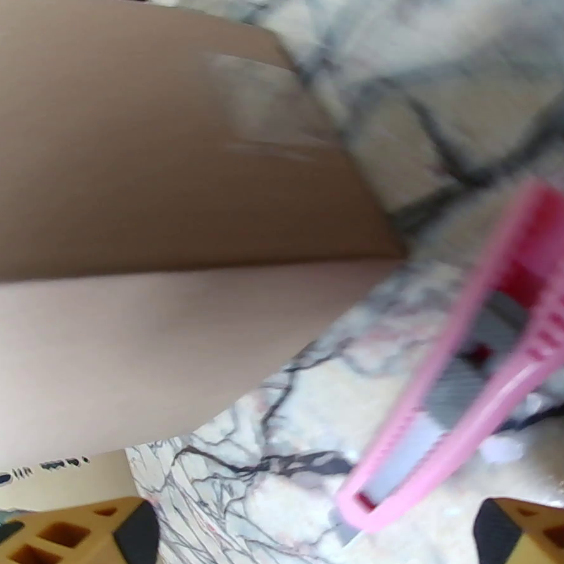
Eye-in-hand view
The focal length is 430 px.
(1) how far away is the pink utility knife near (492, 346) from the camera in this shot
Use metres. Return JSON.
Solution: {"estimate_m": 0.091}
(2) Find the left/right offset of the pink utility knife near (492, 346) relative to the tips of the gripper. Use metres. Return JSON. Count right as positive.
Solution: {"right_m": 0.038}
(3) As viewed from the wrist camera, by how much is the pink utility knife near (492, 346) above or below the gripper's line? Use metres. Return JSON. Use signs: + is up.
Solution: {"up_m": 0.030}
